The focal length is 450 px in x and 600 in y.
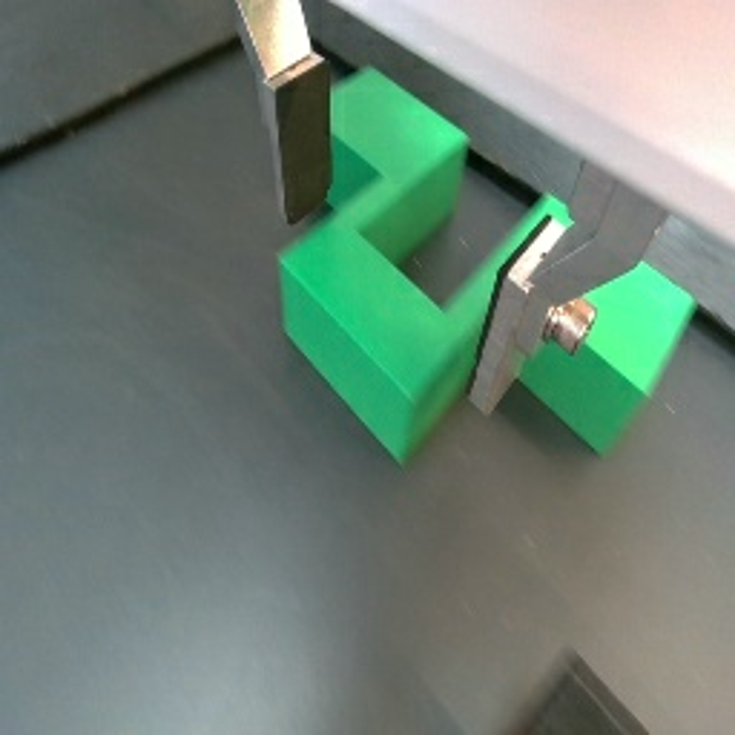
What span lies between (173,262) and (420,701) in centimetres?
15.8

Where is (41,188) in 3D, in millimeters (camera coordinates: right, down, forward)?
(-150, -65, 211)

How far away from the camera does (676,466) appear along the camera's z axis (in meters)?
0.162

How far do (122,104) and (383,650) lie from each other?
0.249 meters

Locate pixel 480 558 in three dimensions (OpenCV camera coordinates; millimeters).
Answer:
(39, 45, 142)

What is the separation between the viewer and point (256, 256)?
7.79 inches

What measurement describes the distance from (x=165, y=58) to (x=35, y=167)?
0.083 m

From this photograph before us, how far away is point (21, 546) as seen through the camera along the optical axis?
135 millimetres

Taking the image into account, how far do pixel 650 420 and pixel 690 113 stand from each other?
0.140m

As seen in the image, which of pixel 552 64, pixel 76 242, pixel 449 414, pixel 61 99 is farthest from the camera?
pixel 61 99

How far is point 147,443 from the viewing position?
153mm

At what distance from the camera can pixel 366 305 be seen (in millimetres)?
147

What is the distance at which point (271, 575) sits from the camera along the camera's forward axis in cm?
13.6

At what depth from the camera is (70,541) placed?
13.7 cm

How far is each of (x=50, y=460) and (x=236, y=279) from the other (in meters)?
0.084

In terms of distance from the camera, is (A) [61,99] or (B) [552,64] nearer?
(B) [552,64]

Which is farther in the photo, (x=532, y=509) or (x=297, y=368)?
(x=297, y=368)

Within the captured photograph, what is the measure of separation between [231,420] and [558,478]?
0.116m

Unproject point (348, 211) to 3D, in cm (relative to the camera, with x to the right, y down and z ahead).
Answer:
(-0.4, -4.5, 16.9)

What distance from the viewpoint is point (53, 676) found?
120mm

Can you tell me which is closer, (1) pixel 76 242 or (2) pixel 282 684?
(2) pixel 282 684

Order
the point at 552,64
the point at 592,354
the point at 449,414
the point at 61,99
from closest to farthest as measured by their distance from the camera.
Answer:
the point at 552,64, the point at 592,354, the point at 449,414, the point at 61,99

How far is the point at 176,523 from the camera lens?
14.1 cm
